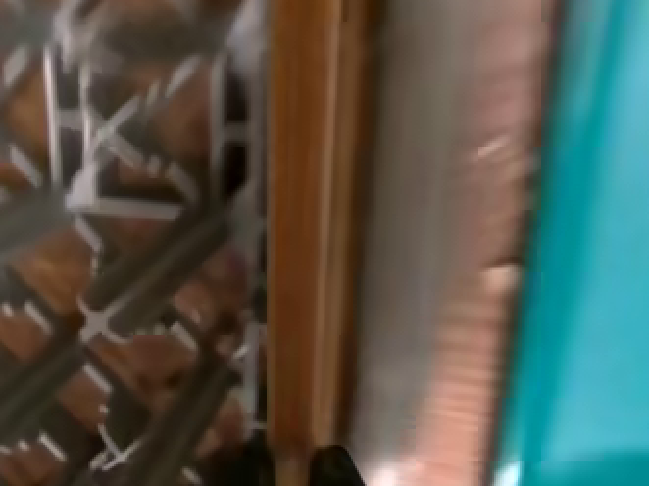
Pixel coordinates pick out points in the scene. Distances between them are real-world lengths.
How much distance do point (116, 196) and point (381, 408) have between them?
115mm

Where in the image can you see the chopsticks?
(306, 191)

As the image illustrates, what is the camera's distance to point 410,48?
0.612 ft

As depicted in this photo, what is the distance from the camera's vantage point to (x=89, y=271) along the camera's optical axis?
0.684ft

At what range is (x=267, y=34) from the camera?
6.85 inches

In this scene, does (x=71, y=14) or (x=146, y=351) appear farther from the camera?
(x=146, y=351)

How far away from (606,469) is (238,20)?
0.612 ft

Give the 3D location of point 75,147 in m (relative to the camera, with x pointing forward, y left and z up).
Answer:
(0.195, 0.078, 0.030)

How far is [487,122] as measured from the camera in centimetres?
19.1

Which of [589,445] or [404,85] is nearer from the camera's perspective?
[404,85]

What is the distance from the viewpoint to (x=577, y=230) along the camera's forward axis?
192 mm

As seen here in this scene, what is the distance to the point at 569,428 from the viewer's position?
0.702 feet

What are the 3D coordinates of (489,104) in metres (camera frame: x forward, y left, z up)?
(0.189, -0.048, 0.040)

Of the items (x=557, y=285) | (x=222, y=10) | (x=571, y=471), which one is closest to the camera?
(x=222, y=10)

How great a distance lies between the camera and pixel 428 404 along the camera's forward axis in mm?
222

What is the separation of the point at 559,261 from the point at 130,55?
14.2cm

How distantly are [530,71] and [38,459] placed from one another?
218mm

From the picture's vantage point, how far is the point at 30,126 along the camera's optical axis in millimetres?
194
